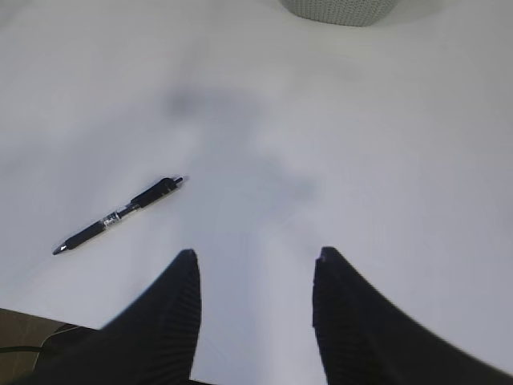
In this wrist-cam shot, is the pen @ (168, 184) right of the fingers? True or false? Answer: false
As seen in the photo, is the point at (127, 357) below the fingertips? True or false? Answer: true
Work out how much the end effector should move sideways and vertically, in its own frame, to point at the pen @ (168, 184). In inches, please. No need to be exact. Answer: 3 in to the left, then 4 in down
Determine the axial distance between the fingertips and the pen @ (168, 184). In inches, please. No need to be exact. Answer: 11 in
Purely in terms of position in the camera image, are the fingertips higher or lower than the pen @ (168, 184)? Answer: lower
